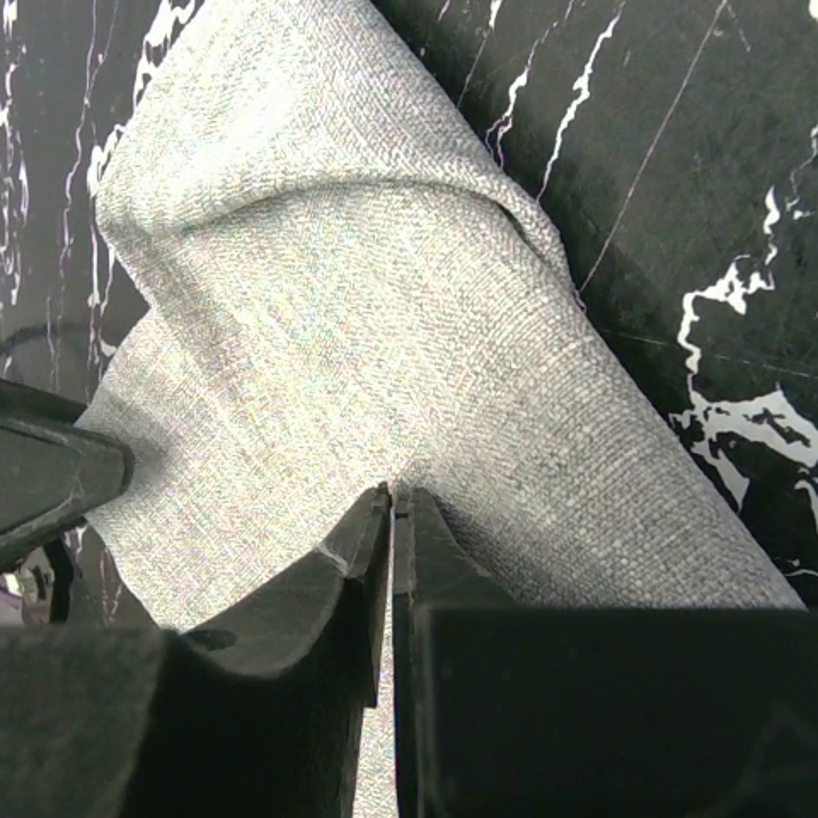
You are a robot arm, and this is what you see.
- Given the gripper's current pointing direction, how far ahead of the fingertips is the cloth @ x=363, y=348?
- 2.0 centimetres
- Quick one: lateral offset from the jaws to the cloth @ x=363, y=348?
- 0.4 centimetres left
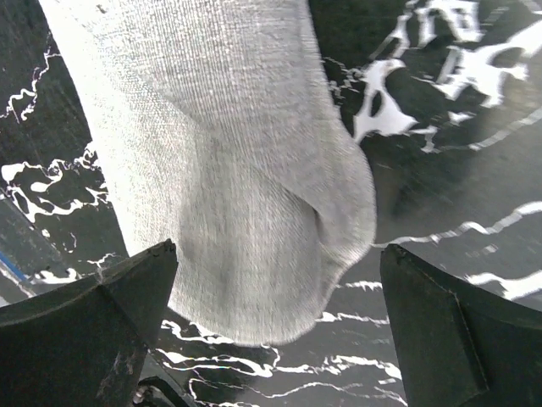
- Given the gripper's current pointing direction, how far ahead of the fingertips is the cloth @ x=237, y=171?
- 0.6 centimetres
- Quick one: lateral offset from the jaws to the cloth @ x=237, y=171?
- 1.1 centimetres left
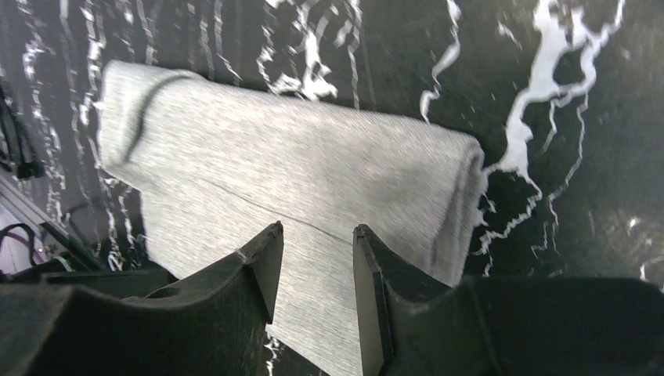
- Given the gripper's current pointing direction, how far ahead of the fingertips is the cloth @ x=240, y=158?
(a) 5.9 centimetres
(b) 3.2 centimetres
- a
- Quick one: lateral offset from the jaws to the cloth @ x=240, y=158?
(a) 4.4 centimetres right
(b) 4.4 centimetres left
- b
